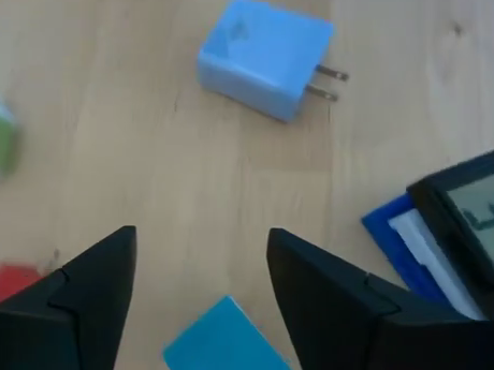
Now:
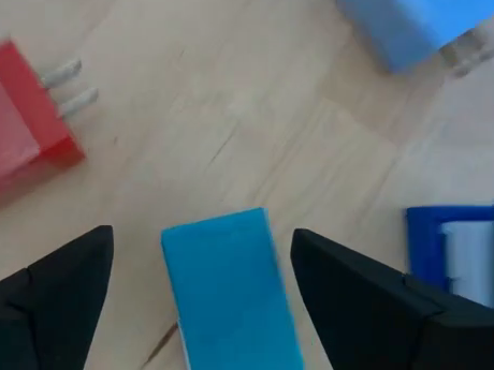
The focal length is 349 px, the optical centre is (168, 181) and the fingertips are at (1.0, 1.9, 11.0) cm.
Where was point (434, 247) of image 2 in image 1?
[395, 244]
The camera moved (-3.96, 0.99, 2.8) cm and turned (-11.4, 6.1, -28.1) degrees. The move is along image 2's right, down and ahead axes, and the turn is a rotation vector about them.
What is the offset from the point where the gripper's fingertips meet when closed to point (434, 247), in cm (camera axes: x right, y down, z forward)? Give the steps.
Match in image 1: (395, 244)
Lens distortion: small
Without the rotation = (395, 244) rotated by (11.4, -6.1, 28.1) degrees = (304, 256)
Shift in x = 304 − 434 = -130 px
Pixels from centre = 304 − 168 = 136 px
Depth = (focal length × move right − pixels from centre × move ahead) / shift = (349 × (-3.96) − 136 × 2.8) / (-130) = (-1382.04 − 380.8) / (-130) = -1762.84 / (-130) = 13.6 cm
Right of the camera = (x − centre x) × depth / focal length = (434 − 168) × 13.6 / 349 = 10.4 cm
Down from the camera = (y − centre y) × depth / focal length = (247 − 181) × 13.6 / 349 = 2.6 cm
From the fingertips = (right, down, depth) − fingertips = (10.4, 2.6, 13.6) − (1.0, 1.9, 11.0) = (9.4, 0.7, 2.6) cm
Between the fingers? no
